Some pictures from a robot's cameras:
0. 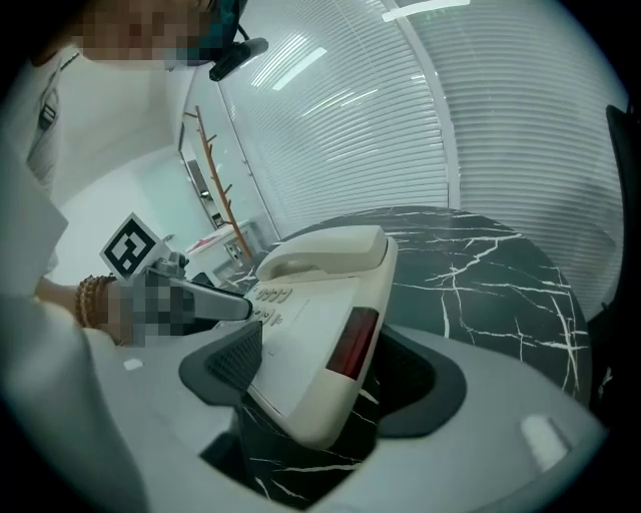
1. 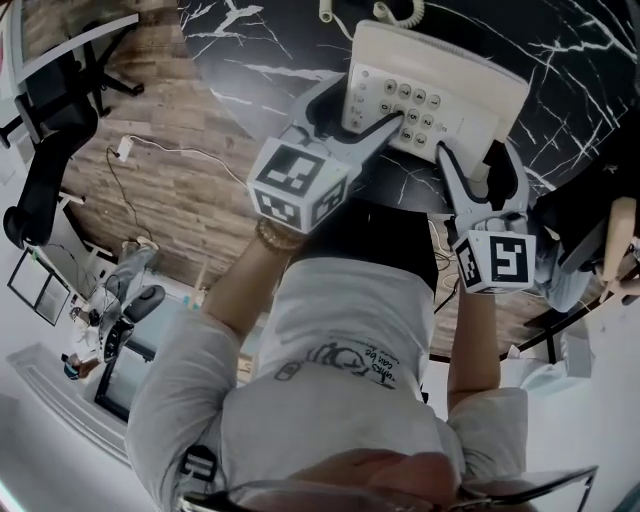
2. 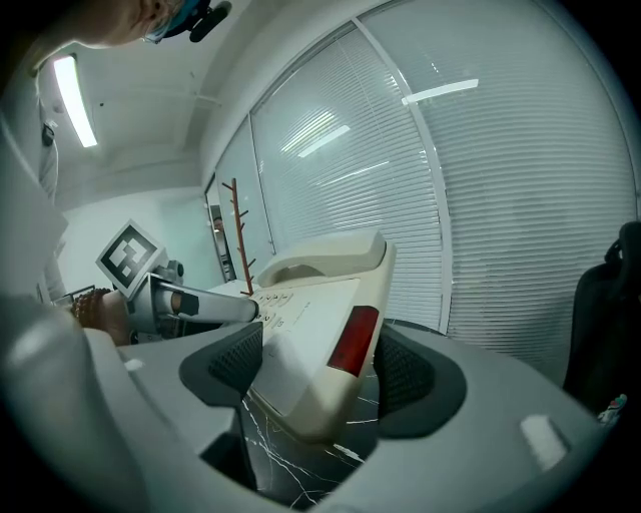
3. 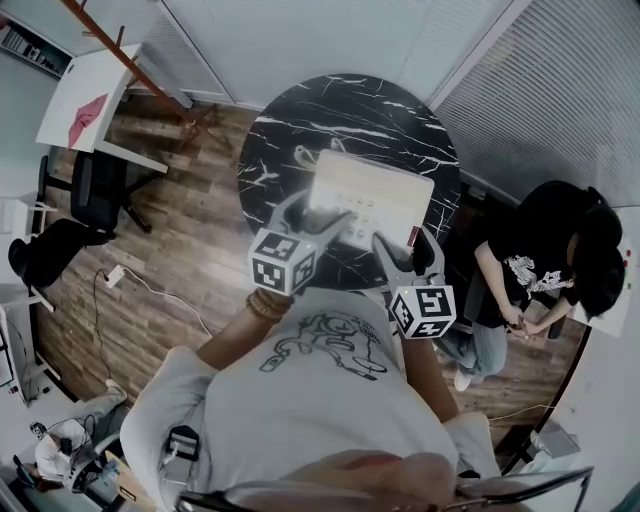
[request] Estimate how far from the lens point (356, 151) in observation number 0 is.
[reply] roughly 620 mm
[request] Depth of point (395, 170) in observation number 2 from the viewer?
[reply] roughly 642 mm
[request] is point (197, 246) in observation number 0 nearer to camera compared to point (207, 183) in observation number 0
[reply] yes
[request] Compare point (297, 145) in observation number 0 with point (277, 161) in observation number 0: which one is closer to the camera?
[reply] point (297, 145) in observation number 0
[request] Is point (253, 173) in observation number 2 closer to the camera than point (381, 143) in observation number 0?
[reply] no
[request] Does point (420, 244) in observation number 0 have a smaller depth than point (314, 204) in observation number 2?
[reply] yes
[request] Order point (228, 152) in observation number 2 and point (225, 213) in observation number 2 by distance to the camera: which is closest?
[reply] point (228, 152) in observation number 2
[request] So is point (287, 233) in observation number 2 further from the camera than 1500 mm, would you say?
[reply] no
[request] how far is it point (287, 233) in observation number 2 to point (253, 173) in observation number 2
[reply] roughly 767 mm
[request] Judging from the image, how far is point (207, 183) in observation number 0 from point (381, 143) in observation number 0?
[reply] roughly 2335 mm
